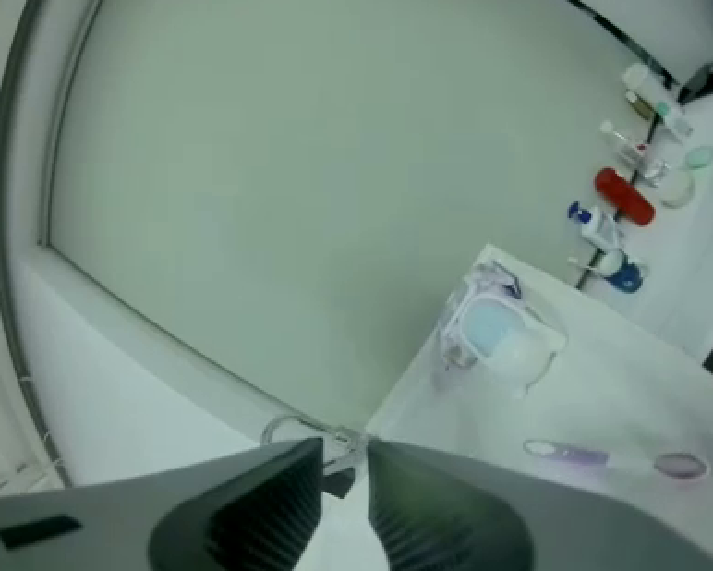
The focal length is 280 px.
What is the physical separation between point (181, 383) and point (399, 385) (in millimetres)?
707

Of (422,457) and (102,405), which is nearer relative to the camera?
(422,457)

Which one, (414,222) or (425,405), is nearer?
(425,405)

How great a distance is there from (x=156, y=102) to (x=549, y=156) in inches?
46.39

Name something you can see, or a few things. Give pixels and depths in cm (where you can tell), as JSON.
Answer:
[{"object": "pale toothbrush", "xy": [610, 462]}, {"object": "light blue cup", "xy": [503, 335], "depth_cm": 29.3}]

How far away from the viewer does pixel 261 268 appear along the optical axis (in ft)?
2.59

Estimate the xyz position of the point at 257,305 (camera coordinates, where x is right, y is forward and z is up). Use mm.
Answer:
(-300, 820, -60)

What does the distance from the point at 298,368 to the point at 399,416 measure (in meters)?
0.40

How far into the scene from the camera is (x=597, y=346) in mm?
205

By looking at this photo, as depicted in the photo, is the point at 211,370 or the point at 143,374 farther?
the point at 211,370

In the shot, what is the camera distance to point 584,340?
0.23m

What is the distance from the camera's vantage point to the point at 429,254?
0.70m

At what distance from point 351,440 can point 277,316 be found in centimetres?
41.9

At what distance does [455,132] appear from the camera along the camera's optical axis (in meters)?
0.62

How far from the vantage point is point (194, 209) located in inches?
30.91

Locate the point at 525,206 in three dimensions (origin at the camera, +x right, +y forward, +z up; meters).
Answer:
(0.418, 0.627, 0.202)

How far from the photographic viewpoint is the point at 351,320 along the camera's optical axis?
2.545 ft

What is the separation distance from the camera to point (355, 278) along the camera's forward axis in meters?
0.75
